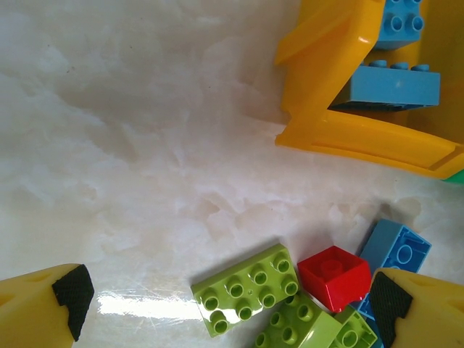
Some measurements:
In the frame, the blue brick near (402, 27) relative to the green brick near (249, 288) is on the right.
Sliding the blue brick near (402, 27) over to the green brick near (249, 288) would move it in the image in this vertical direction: down.
